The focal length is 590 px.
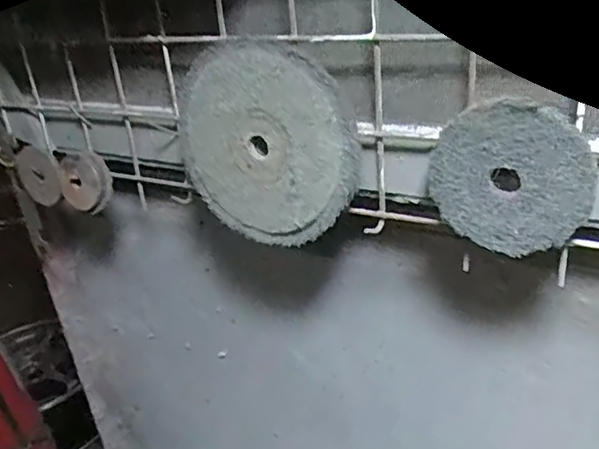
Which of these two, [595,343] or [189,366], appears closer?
[595,343]

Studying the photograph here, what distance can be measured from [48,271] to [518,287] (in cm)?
48.8

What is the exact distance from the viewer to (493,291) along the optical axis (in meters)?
0.42

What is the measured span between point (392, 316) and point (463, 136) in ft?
0.67

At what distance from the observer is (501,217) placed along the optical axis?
0.33m

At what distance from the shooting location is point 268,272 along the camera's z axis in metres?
0.52

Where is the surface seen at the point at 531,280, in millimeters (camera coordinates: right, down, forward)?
(157, 38, 401)

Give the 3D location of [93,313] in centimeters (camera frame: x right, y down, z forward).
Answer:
(-24.1, 10.4, 69.4)

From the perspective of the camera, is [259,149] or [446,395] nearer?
[259,149]

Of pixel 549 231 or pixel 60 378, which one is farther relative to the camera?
pixel 60 378

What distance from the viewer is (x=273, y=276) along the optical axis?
20.35 inches

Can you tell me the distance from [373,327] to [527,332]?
12.1 cm

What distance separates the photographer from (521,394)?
1.515ft

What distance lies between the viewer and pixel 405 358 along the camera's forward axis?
19.44 inches

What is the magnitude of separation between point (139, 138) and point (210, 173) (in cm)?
10.3

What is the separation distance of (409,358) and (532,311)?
118 millimetres

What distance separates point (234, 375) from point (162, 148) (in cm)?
25.3

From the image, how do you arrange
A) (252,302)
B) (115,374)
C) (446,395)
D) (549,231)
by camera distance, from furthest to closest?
1. (115,374)
2. (252,302)
3. (446,395)
4. (549,231)

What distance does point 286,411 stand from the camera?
60.6 cm

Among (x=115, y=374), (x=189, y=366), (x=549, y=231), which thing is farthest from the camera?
(x=115, y=374)

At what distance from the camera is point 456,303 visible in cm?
44.9

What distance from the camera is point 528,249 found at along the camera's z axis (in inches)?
12.73

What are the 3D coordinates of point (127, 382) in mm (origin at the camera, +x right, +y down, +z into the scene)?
(-209, 192, 721)
